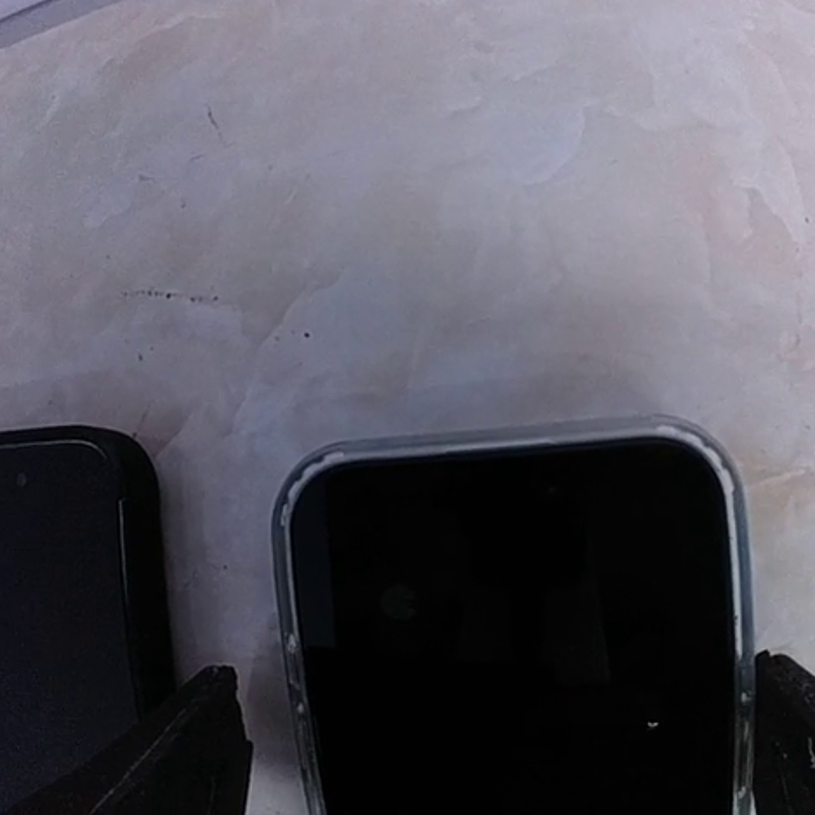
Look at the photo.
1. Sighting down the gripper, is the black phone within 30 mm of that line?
yep
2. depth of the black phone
93 mm
